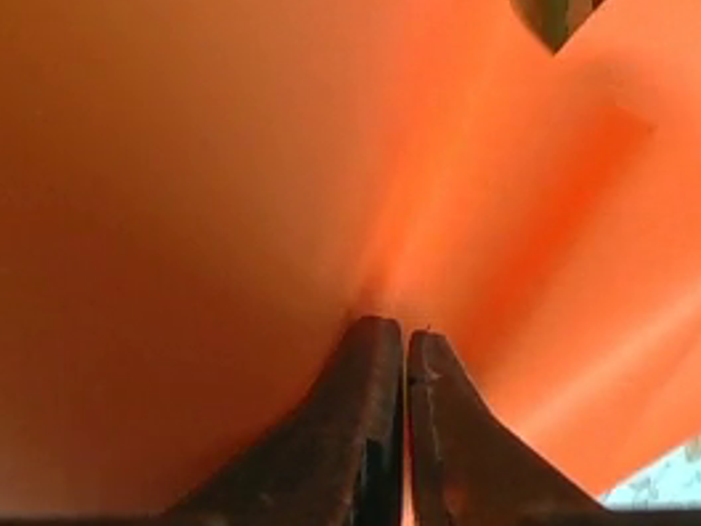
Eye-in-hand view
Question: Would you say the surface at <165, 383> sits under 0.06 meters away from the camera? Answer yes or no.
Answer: No

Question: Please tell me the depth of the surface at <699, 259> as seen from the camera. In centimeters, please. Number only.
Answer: 17.6

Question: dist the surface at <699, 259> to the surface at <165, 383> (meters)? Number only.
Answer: 0.092

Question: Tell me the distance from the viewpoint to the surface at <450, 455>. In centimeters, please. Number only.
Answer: 9.5

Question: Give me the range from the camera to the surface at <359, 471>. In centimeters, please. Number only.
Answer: 9.3

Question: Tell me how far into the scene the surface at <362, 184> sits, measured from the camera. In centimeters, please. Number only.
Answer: 14.6

